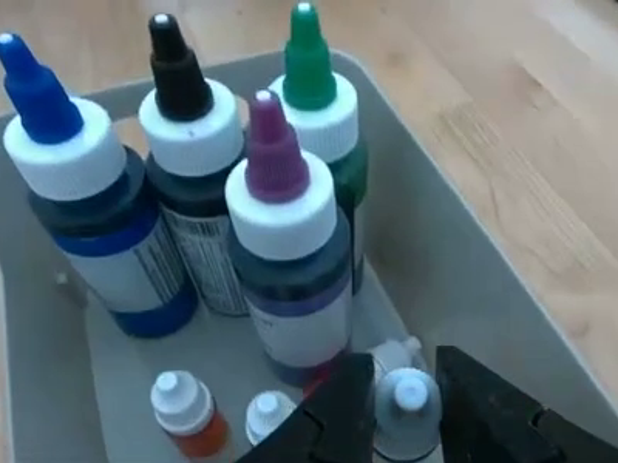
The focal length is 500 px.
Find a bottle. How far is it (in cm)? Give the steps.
Pixel: (93, 202)
Edge pixels: (38, 218), (132, 151)
Apparent span = √((132 − 38)² + (218 − 151)²) = 115 px
True span ≈ 3.3 cm
Depth = focal length × true span ÷ apparent span = 500 × 3.3 ÷ 115 = 14.3 cm
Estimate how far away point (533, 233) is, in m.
0.24
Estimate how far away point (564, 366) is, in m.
0.12
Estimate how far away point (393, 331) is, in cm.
21.0
